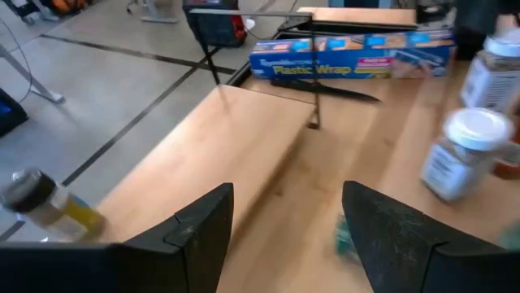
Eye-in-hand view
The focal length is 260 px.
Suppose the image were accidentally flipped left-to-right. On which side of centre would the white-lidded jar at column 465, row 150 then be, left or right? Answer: Left
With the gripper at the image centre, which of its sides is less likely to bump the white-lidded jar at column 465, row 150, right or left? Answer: Left
